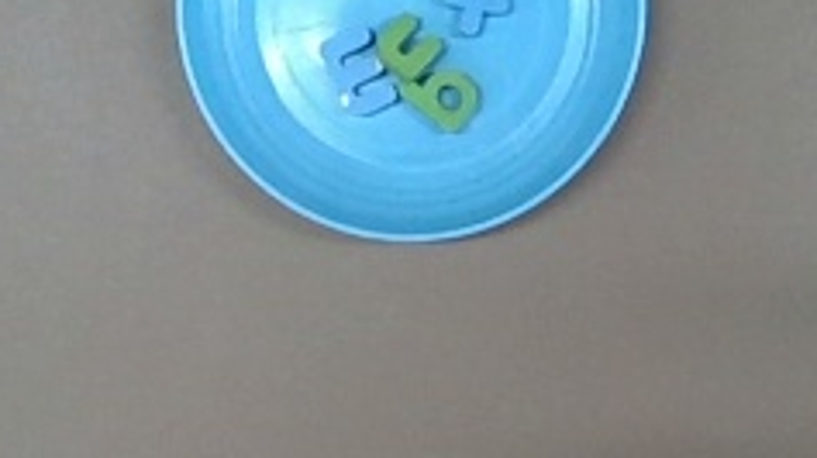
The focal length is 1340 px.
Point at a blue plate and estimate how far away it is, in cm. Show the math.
Location: (249, 115)
Edge pixels: (177, 3), (646, 3)
Size in pixels = 646 - 177 = 469 px
Physical size ≈ 19.9 cm
Distance = focal length · physical size / size in pixels = 1340 · 19.9 / 469 = 56.9 cm
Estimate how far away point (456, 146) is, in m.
0.590
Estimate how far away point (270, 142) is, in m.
0.585
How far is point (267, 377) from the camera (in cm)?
61.1
